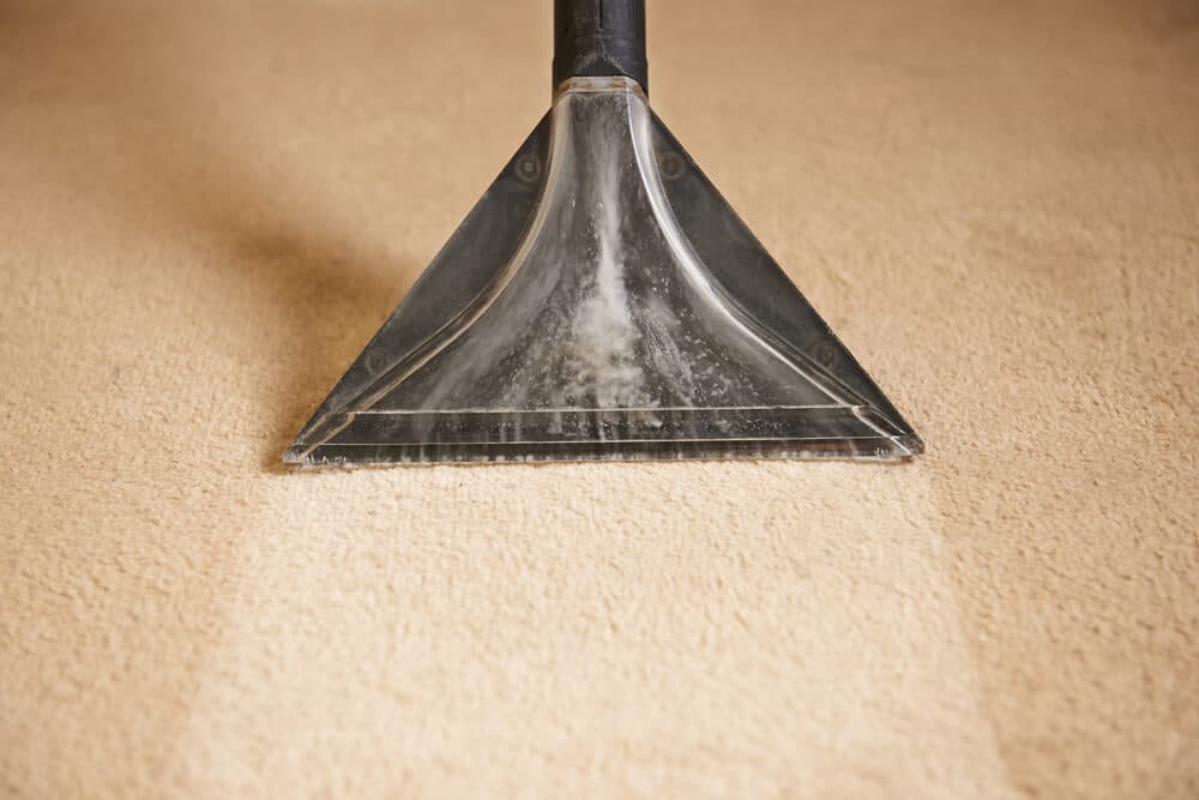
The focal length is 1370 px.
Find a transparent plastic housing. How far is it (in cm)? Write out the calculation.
Pixel: (603, 323)
Opposite edges: (368, 347), (819, 318)
Size in pixels = √((819 - 368)² + (347 - 318)²) = 452 px
Real size ≈ 18.5 cm
Depth = focal length · real size / size in pixels = 1370 · 18.5 / 452 = 56.1 cm
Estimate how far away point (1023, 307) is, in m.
0.665
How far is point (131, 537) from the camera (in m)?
0.514
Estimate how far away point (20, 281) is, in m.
0.671
